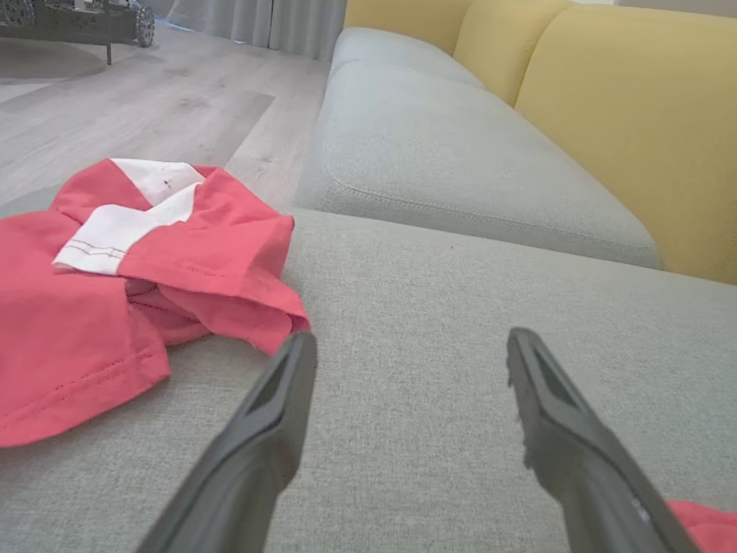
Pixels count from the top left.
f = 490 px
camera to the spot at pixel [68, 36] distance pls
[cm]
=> 232.8 centimeters
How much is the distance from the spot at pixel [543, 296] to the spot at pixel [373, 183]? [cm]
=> 34.1 centimeters
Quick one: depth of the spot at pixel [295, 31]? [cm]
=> 349.5 centimeters
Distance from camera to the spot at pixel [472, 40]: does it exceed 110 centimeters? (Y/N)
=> Y
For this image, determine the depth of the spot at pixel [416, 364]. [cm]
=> 28.6 centimeters
